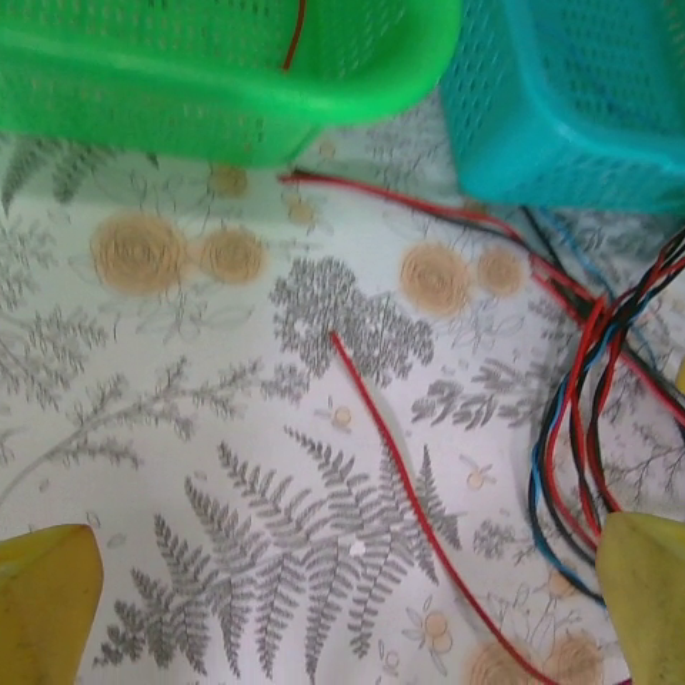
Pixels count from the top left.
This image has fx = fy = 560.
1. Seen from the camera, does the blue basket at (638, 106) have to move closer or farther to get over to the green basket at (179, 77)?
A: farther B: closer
B
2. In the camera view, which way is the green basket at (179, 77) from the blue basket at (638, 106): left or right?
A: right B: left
B
